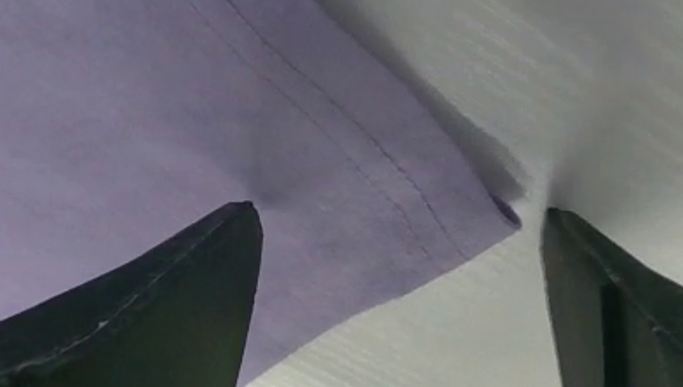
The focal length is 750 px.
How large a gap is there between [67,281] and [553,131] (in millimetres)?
126

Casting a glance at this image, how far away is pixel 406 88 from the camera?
13.5 centimetres

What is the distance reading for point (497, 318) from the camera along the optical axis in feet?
0.548

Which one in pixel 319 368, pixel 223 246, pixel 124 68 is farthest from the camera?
pixel 319 368

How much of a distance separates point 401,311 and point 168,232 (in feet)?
0.182

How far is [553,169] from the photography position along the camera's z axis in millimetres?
139

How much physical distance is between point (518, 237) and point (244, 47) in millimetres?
66

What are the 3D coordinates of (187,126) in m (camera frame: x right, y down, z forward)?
(-0.030, -0.014, 0.154)

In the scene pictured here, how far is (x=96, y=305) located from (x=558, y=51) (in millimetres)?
81

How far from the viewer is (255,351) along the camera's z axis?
7.62 inches

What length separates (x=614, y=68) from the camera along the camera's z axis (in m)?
0.123

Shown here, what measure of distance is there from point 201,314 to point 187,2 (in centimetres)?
5.5

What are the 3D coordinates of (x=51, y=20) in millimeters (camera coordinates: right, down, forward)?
(-54, -33, 145)

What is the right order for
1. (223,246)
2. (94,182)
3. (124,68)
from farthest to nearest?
(94,182), (124,68), (223,246)

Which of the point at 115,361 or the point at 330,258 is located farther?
the point at 330,258

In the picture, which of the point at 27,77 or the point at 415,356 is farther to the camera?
the point at 415,356

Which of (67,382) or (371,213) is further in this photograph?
(371,213)

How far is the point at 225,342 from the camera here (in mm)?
130

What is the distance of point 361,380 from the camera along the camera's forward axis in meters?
0.192

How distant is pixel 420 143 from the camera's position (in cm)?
14.2

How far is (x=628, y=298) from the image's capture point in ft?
0.297

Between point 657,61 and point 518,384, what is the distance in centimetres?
9.1

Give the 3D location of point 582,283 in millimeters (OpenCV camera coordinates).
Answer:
(38, 14, 116)
